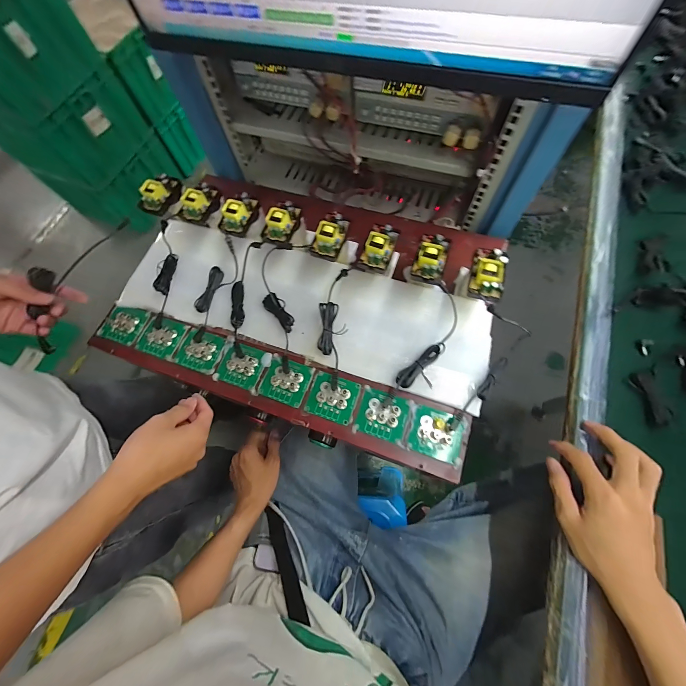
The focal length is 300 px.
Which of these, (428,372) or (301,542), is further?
(301,542)

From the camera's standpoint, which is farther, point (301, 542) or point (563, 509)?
point (301, 542)

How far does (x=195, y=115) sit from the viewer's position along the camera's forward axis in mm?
555

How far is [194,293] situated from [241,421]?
25.25 inches

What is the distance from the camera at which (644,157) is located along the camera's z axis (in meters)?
0.563

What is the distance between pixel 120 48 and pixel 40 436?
158.3cm

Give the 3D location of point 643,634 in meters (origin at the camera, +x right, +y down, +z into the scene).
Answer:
(0.280, 0.272, 0.292)

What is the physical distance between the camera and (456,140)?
46.2 cm

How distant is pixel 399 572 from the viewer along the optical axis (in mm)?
501

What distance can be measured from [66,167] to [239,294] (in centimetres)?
132.0

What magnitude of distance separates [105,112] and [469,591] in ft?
6.105

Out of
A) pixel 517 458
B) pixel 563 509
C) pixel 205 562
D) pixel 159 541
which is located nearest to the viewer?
pixel 563 509

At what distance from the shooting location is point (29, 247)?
146.6 cm

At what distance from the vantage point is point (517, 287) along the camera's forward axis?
1347 millimetres

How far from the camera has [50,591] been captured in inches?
9.75

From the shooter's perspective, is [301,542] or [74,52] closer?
[301,542]

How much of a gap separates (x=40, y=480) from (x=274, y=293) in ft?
1.106

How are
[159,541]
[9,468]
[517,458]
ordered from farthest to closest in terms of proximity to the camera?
[517,458]
[159,541]
[9,468]

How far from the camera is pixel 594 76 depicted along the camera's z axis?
247 millimetres

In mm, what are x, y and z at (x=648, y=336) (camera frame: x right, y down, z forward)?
(448, -10, 454)

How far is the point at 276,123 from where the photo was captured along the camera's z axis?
1.826 feet

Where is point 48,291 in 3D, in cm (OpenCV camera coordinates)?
(-42.8, -7.5, 43.5)

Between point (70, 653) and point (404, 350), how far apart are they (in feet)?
1.467
